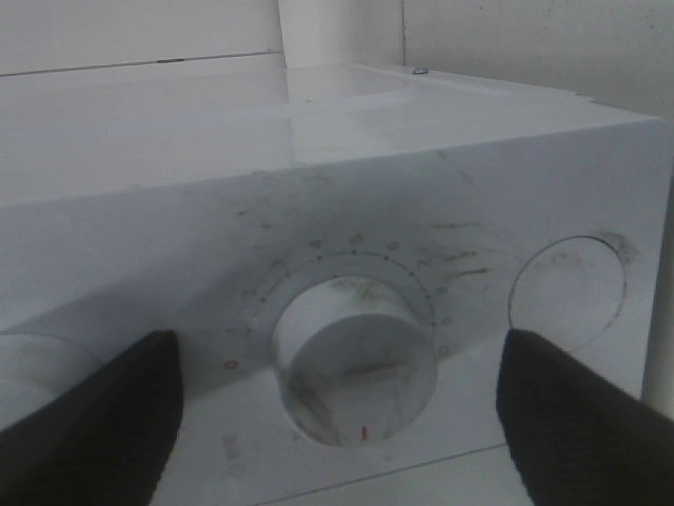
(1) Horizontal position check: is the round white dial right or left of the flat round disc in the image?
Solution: left
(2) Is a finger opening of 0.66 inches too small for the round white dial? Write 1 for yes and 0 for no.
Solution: 1
